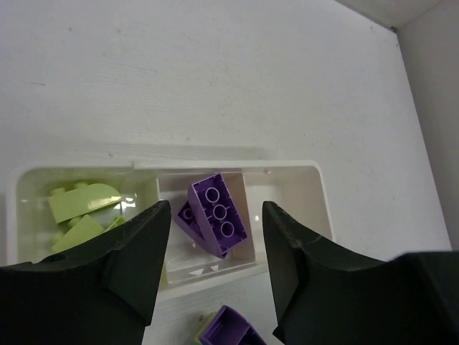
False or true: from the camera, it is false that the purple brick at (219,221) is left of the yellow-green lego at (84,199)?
True
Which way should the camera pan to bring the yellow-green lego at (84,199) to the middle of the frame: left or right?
Left
